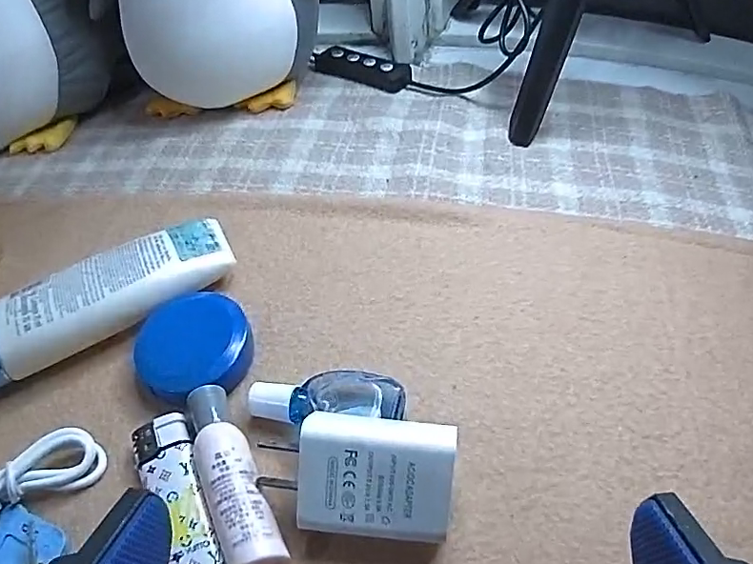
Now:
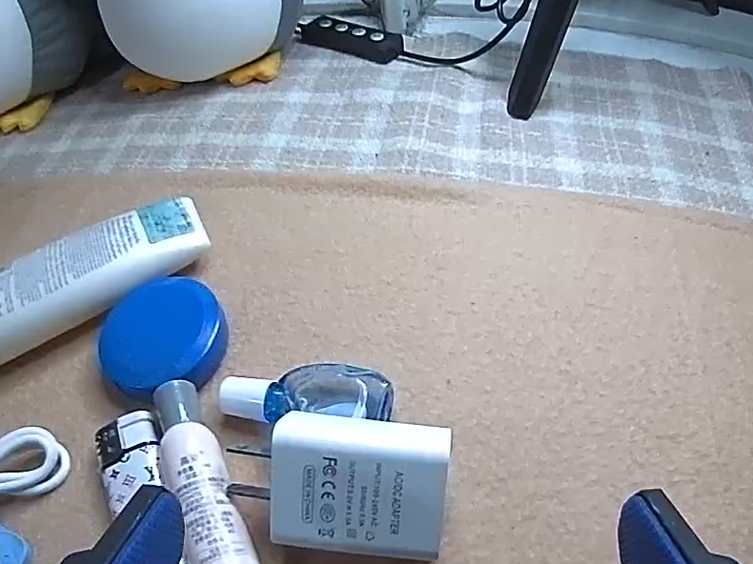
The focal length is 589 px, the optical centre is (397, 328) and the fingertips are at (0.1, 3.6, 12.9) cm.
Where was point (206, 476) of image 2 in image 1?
[238, 469]
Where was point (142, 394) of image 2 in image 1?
[176, 398]
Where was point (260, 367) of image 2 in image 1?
[284, 373]
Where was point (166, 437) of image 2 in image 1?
[199, 436]
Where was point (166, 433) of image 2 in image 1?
[199, 433]
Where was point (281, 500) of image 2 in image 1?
[307, 489]
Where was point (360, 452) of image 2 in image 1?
[378, 446]
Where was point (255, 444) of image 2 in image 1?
[282, 441]
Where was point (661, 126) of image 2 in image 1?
[652, 151]
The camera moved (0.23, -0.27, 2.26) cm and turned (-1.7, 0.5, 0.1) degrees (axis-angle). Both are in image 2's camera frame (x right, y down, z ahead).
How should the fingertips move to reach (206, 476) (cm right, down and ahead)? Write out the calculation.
Match in image 1: (238, 469)
Lens distortion: too large to triangulate
Depth ~ 16.3 cm
Right of the camera ~ -5.6 cm
Down from the camera ~ 4.3 cm
From the fingertips = (right, down, depth) - fingertips = (-5.6, 4.3, 16.3) - (0.1, 3.6, 12.9) = (-5.7, 0.7, 3.4) cm
Would the fingertips close on that exact spot? no
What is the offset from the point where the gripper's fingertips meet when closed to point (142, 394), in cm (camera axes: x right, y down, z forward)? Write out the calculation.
Match in image 1: (176, 398)
Lens distortion: too large to triangulate
Depth ~ 19.1 cm
Right of the camera ~ -8.9 cm
Down from the camera ~ 2.3 cm
From the fingertips = (right, down, depth) - fingertips = (-8.9, 2.3, 19.1) - (0.1, 3.6, 12.9) = (-9.0, -1.3, 6.2) cm
Would the fingertips close on that exact spot? no
